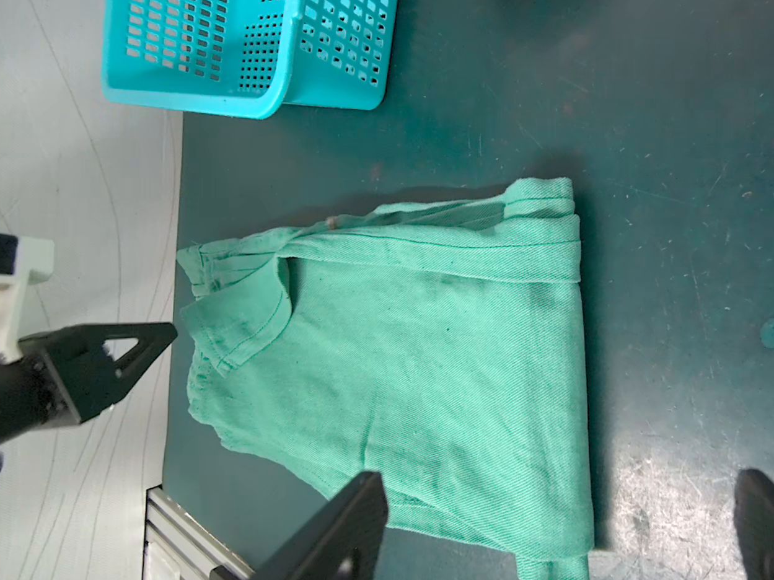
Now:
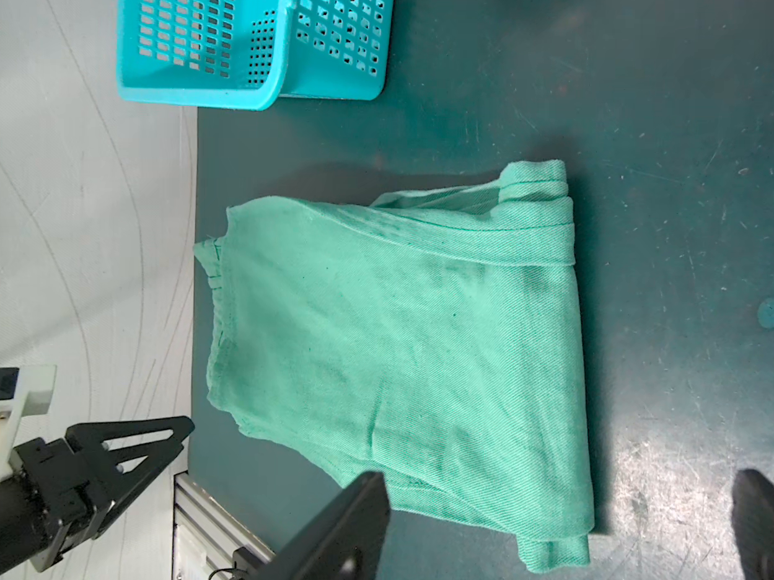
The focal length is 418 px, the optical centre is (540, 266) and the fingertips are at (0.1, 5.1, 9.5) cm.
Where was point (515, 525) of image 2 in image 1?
[514, 545]
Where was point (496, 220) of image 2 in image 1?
[502, 236]
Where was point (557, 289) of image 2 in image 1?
[563, 306]
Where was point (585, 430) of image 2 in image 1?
[587, 448]
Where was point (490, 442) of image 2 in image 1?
[488, 460]
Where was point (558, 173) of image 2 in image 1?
[565, 190]
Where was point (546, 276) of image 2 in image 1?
[553, 293]
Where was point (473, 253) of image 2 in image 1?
[479, 268]
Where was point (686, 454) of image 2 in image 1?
[688, 471]
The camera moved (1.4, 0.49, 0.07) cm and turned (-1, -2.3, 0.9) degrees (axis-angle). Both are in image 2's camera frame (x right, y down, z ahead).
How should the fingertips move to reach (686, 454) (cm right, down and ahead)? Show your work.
Match in image 1: (688, 471)
Lens distortion: small
Without the rotation = (688, 471) rotated by (1, 2.3, -0.9) degrees = (709, 463)
Parallax in x = 709 − 686 = 23 px
Pixels from centre = 709 − 540 = 169 px
Depth = (focal length × move right − pixels from centre × move ahead) ÷ parallax = (418 × 1.4 − 169 × 0.07) ÷ 23 = (585.2 − 11.83) ÷ 23 = 573.37 ÷ 23 = 24.9 cm
Right of the camera ≈ 8.7 cm
Down from the camera ≈ 10.5 cm
Offset = (right, down, depth) − fingertips = (8.7, 10.5, 24.9) − (0.1, 5.1, 9.5) = (8.6, 5.4, 15.4) cm
Between the fingers? no
